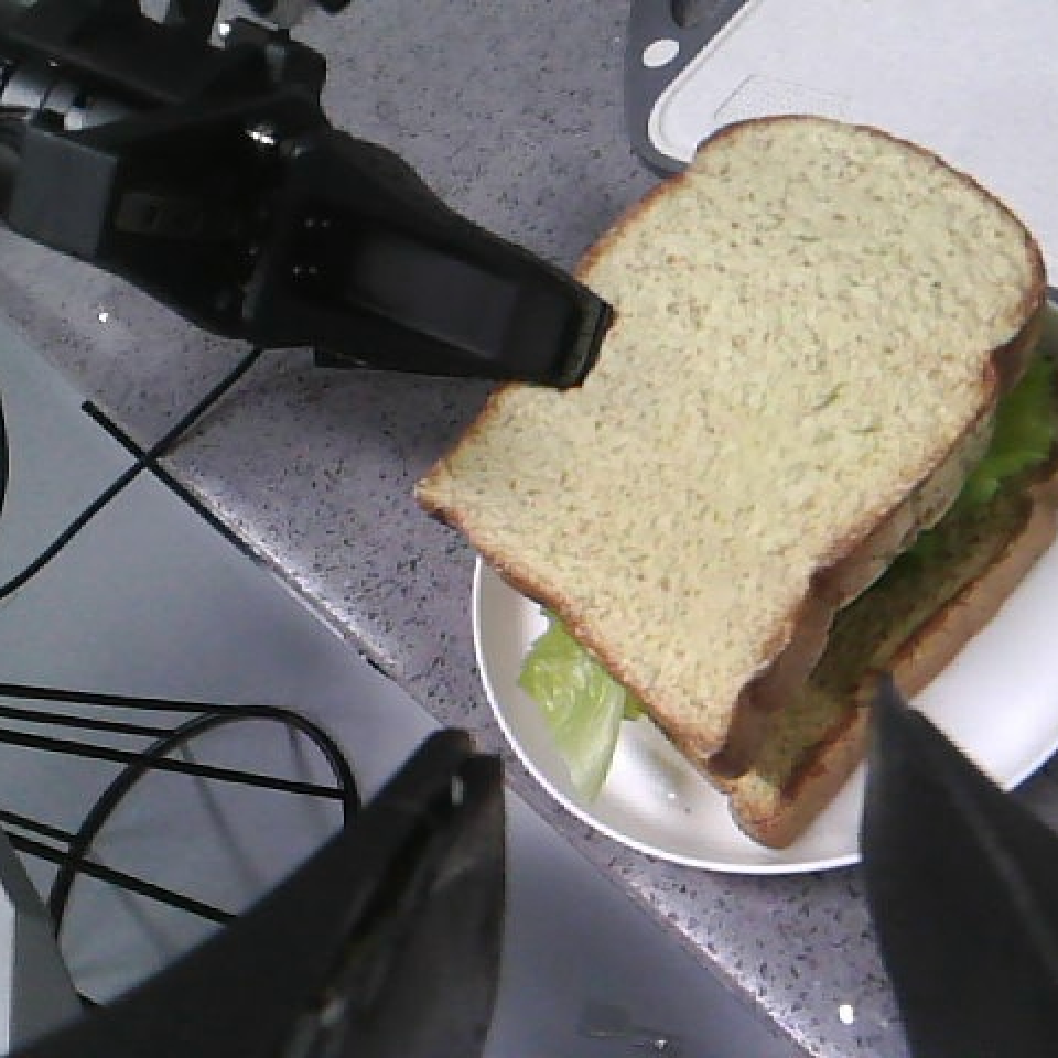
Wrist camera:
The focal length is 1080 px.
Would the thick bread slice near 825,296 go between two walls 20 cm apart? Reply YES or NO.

YES.

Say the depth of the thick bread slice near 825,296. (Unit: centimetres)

25.6

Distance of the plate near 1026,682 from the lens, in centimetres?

25.4

